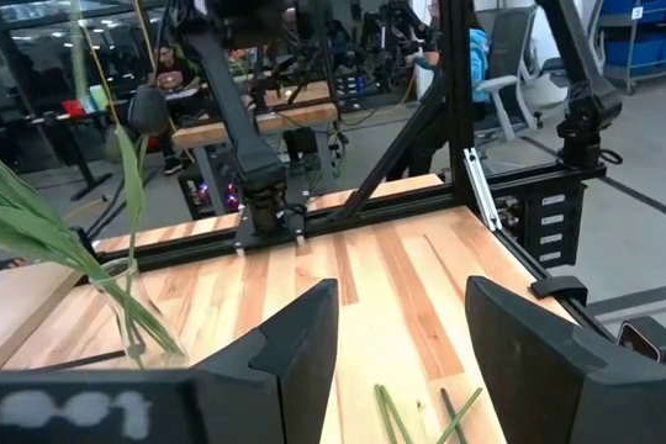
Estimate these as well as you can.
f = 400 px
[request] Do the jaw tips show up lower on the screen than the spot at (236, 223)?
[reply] yes
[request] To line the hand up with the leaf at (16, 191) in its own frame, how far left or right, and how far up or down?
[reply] 0.312 metres left; 0.032 metres down
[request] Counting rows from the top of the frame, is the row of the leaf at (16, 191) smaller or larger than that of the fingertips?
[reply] smaller
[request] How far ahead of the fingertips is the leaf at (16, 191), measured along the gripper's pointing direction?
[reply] 0.229 metres
